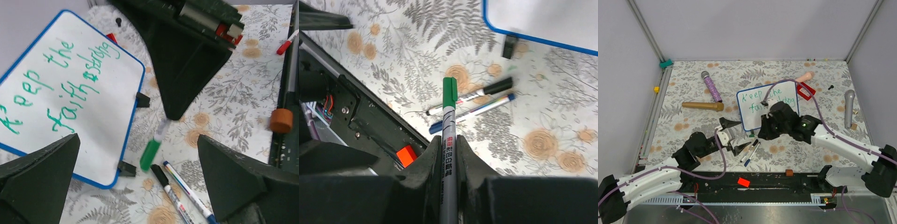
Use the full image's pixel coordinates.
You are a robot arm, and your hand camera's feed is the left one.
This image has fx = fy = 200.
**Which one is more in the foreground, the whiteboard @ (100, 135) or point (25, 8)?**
whiteboard @ (100, 135)

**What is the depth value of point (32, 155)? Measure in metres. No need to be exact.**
0.10

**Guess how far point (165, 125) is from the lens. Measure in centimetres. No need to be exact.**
20

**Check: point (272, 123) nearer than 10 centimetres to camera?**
no

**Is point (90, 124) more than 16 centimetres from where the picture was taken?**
yes

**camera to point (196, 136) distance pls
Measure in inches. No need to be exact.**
14

